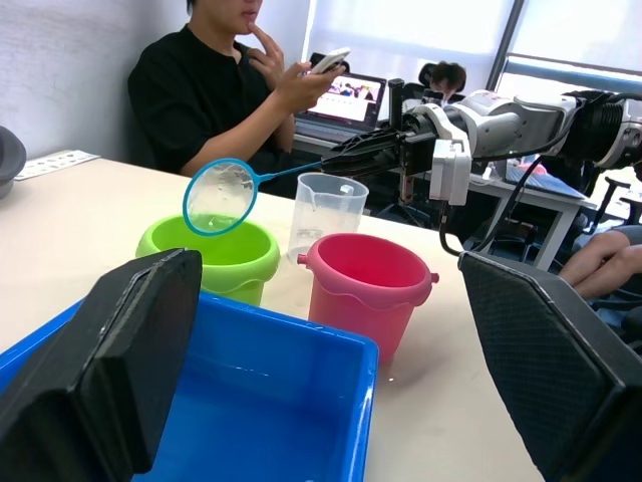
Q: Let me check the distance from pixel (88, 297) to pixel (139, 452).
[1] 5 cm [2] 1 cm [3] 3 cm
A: 3
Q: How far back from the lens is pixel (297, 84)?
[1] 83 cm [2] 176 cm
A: 1
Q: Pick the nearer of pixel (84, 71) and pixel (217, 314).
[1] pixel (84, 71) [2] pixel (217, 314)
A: 2
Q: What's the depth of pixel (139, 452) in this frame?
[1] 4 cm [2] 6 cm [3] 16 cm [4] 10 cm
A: 2
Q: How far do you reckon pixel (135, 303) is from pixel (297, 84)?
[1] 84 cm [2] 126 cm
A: 1
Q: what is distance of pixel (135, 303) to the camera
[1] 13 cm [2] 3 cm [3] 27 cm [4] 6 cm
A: 4
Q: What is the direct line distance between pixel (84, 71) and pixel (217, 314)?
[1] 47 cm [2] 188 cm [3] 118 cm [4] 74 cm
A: 4
